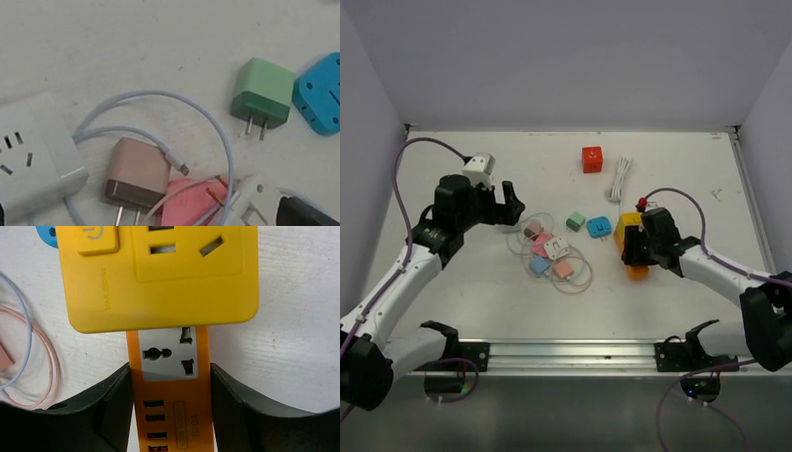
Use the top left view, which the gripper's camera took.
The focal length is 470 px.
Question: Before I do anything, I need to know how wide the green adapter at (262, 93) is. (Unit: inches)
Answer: 1.8 in

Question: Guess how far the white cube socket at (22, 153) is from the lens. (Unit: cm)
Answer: 26.3 cm

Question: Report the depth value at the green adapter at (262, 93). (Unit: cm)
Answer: 35.7 cm

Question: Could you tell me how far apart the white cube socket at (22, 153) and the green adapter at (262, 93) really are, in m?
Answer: 0.186 m

